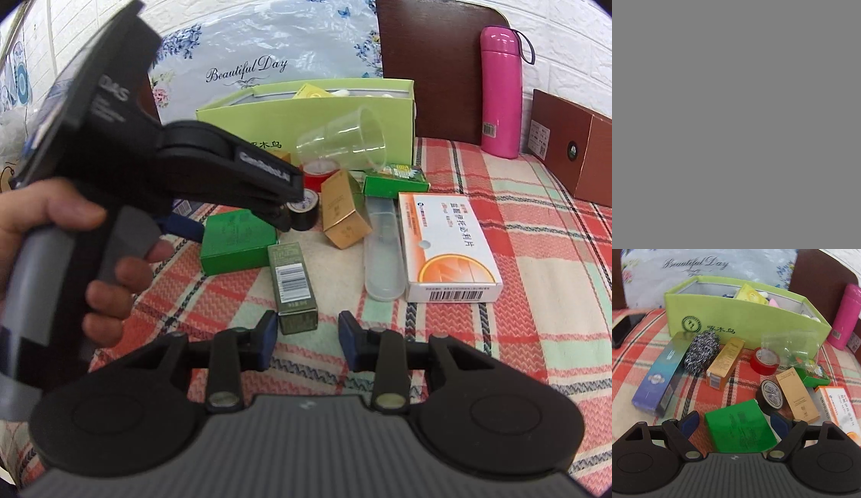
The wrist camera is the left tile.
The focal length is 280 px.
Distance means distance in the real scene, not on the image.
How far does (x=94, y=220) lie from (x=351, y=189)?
0.613 ft

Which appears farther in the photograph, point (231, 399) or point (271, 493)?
point (231, 399)

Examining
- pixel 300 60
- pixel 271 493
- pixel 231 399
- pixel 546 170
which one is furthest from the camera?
pixel 300 60

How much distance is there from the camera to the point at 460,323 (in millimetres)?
157

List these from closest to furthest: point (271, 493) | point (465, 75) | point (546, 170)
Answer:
1. point (271, 493)
2. point (546, 170)
3. point (465, 75)

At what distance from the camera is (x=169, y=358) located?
70 millimetres

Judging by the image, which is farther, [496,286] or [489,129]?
[489,129]

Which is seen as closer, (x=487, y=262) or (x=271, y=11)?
(x=487, y=262)

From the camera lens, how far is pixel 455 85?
0.338m

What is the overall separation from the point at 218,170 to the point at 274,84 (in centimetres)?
39.6

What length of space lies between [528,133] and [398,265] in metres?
0.396

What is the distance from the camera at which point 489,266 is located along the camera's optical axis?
161 mm

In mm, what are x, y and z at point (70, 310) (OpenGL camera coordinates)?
(-98, -25, -85)

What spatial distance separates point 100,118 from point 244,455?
10.9 cm

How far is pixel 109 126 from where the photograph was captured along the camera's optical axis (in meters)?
0.078

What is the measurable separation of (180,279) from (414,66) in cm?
42.1

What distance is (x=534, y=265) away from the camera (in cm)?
17.9

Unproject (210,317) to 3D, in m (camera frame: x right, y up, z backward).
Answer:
(-0.066, -0.046, -0.180)

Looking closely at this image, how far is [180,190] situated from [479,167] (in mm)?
333

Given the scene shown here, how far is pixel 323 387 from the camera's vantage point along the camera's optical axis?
0.449 ft

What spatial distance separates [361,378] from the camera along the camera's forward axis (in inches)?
5.49

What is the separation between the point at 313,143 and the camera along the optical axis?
0.266 metres

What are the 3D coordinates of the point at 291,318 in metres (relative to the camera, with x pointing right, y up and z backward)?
(-0.009, -0.037, -0.151)
